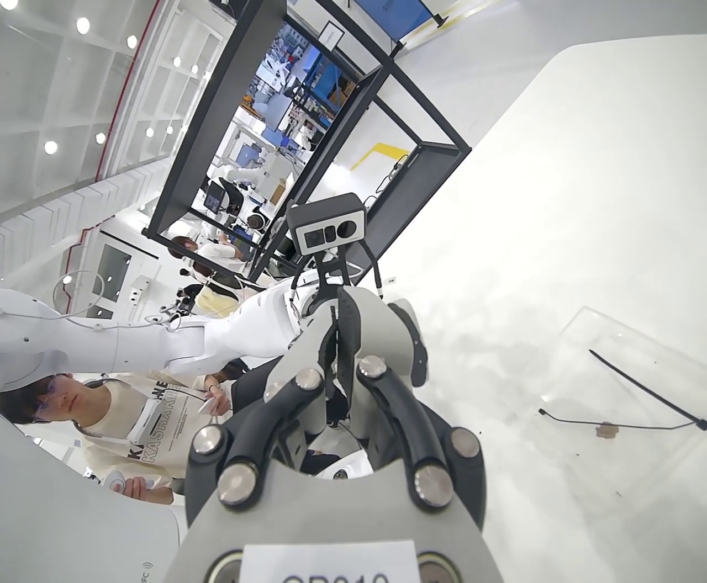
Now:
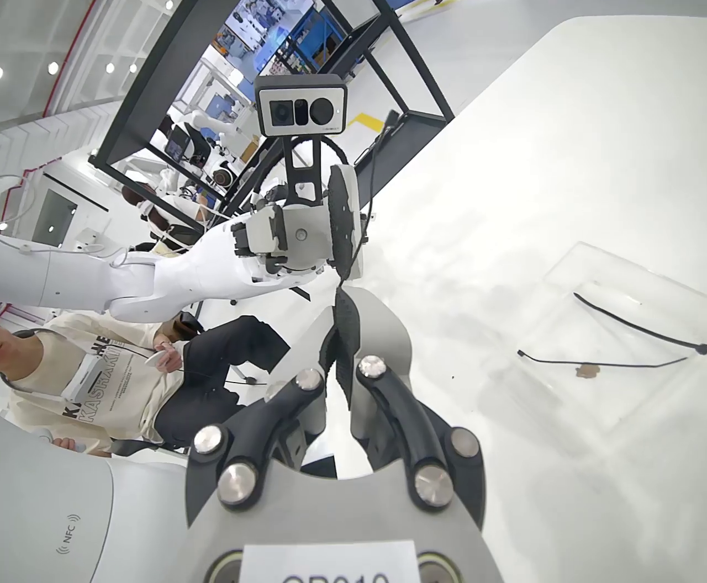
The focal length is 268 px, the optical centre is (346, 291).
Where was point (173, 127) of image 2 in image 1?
[209, 182]
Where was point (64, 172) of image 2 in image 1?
[118, 228]
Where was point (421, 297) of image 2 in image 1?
[444, 348]
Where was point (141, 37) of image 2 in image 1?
[174, 100]
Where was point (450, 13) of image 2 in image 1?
[454, 34]
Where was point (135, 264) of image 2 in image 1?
[187, 328]
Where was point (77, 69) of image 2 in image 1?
[121, 136]
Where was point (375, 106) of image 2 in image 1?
[390, 135]
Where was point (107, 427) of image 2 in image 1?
[167, 466]
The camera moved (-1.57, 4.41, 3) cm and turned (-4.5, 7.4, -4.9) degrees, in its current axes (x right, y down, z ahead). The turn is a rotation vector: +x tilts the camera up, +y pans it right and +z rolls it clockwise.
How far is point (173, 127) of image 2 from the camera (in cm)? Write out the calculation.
Same point in image 1: (209, 182)
Lens distortion: too large to triangulate
Estimated depth ≈ 142.3 cm
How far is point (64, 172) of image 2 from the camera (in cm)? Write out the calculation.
Same point in image 1: (118, 228)
Lens distortion: too large to triangulate
Estimated depth ≈ 259.1 cm
